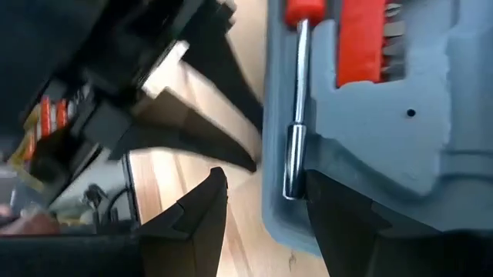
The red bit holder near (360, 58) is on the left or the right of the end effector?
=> Right
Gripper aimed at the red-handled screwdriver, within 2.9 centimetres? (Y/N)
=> N
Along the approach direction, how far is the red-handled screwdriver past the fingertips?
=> Around 2.4 centimetres
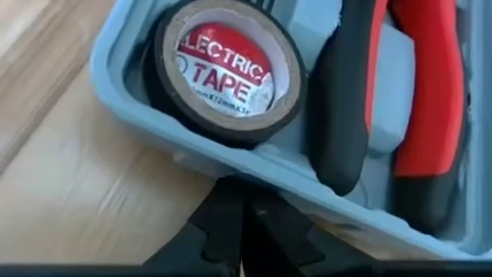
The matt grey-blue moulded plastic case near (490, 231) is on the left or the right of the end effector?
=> Right
